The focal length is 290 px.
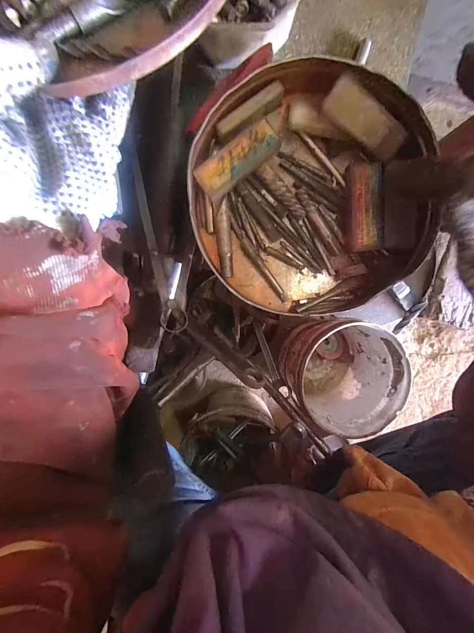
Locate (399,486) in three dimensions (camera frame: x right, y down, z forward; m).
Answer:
(0.166, 0.173, 0.292)

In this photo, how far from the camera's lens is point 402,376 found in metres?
0.505

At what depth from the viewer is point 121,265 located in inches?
12.78

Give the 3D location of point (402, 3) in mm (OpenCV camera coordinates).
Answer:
(173, -326, 298)

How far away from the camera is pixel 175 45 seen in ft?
0.508

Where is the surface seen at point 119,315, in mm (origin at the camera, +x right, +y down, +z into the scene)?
(-83, -1, 203)

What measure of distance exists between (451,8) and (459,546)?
22.82 inches

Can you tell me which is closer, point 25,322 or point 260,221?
point 25,322

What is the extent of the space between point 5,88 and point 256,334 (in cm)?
49.3

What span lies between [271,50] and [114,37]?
0.211 meters

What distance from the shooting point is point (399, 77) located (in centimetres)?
31.4

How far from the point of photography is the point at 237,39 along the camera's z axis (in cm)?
28.1

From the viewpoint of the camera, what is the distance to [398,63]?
310 mm

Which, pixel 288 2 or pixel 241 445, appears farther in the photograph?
pixel 241 445

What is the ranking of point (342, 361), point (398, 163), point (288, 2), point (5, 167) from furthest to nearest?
point (342, 361), point (288, 2), point (398, 163), point (5, 167)

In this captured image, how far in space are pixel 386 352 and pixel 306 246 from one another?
1.195 feet

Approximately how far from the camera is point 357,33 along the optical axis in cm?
30.5

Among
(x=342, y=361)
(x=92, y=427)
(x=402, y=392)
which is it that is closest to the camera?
(x=92, y=427)

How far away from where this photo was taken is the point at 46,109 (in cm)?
17.2

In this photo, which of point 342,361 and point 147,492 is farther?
point 342,361

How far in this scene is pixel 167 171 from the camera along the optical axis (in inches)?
11.28

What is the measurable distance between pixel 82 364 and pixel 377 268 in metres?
0.263

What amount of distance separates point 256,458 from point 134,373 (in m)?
0.442
